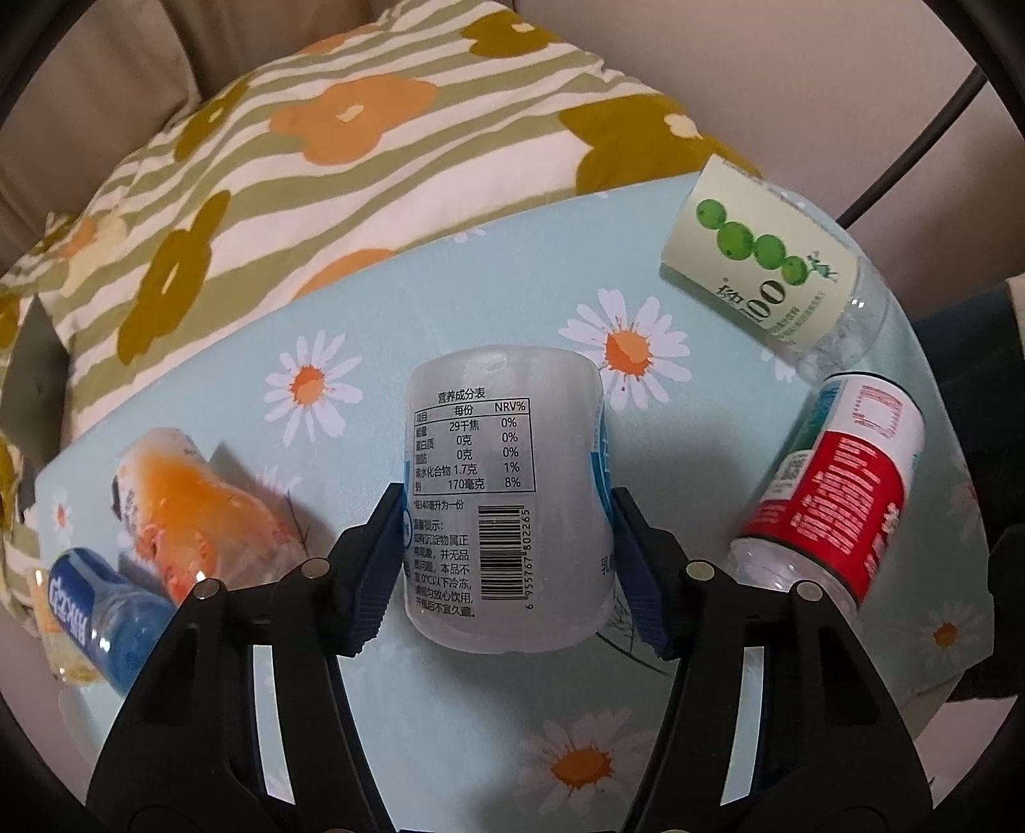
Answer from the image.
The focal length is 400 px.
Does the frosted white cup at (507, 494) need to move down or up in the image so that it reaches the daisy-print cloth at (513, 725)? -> down
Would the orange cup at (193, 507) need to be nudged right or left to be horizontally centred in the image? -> right
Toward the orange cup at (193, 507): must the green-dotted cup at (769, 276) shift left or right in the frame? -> left
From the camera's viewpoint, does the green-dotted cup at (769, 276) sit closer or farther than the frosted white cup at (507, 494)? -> farther
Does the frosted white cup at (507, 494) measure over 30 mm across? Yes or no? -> Yes.
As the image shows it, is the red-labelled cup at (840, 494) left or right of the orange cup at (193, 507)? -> right
